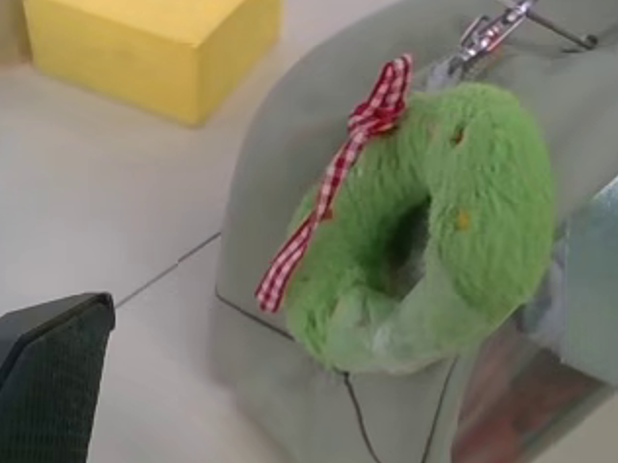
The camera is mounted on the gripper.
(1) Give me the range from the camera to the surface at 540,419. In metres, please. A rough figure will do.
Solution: 0.25 metres.
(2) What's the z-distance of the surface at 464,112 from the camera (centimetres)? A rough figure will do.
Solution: 15 centimetres.
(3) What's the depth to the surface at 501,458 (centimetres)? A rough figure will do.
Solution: 25 centimetres.
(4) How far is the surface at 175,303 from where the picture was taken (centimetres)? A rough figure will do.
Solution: 32 centimetres.
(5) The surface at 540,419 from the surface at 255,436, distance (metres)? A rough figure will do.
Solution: 0.10 metres.
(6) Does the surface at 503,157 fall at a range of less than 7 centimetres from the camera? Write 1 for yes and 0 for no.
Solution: 0
